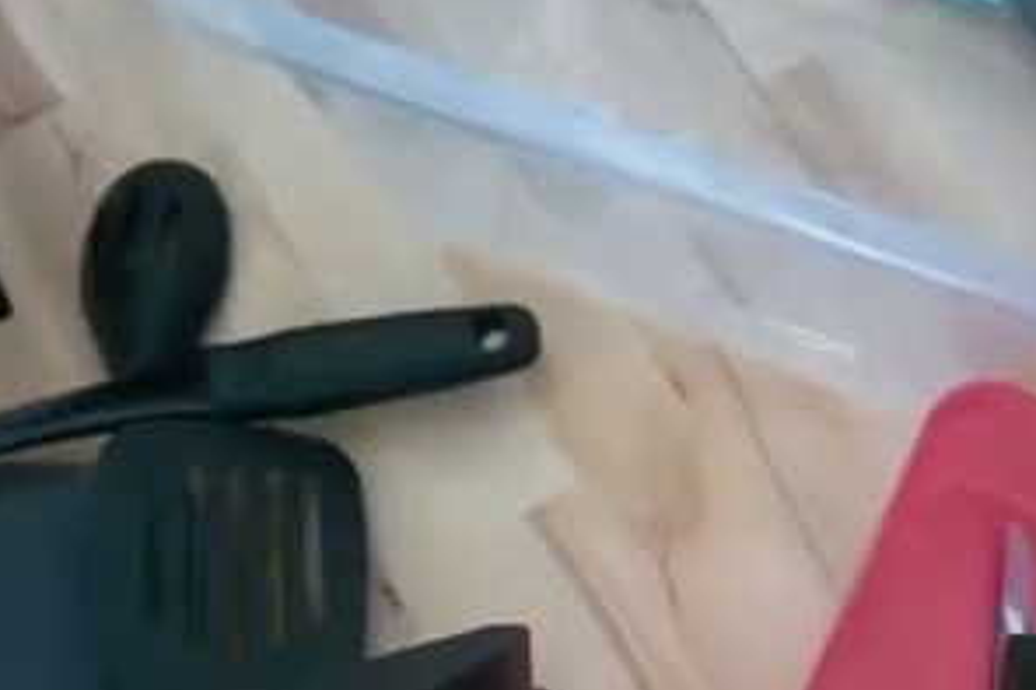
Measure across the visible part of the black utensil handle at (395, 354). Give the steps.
Physical size ≈ 10.7 cm
Endpoints: (208, 392), (538, 326)
Size in the image = √((538 - 208)² + (392 - 326)²) = 337 px
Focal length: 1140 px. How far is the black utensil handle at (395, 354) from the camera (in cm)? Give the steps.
Distance from the camera = focal length × physical size / size in the image = 1140 × 10.7 / 337 = 36.2 cm
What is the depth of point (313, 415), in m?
0.372
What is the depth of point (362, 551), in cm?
36.6
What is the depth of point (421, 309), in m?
0.401
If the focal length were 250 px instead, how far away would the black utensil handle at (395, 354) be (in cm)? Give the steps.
Distance from the camera = focal length × physical size / size in the image = 250 × 10.7 / 337 = 7.9 cm
